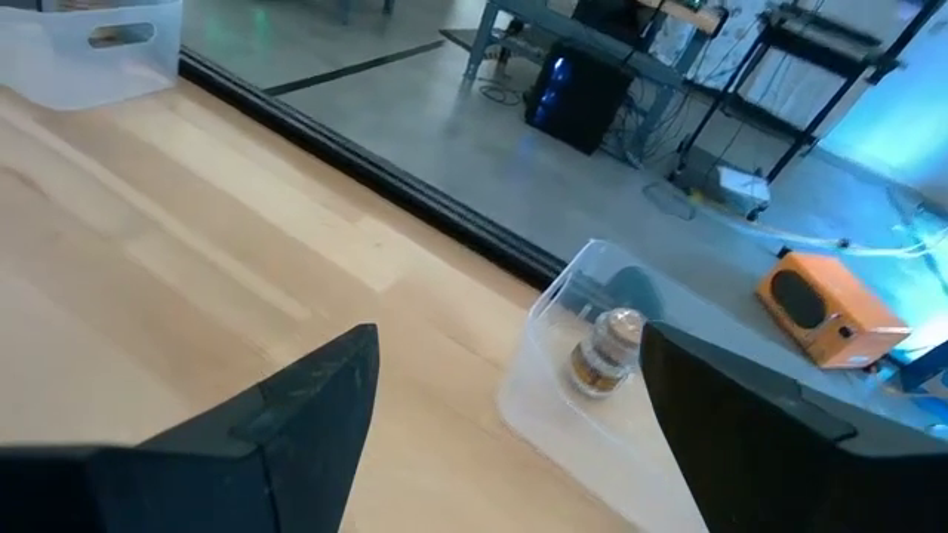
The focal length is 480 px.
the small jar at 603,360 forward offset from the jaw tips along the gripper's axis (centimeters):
18.8
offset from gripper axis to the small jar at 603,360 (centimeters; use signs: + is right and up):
7.8, -12.0
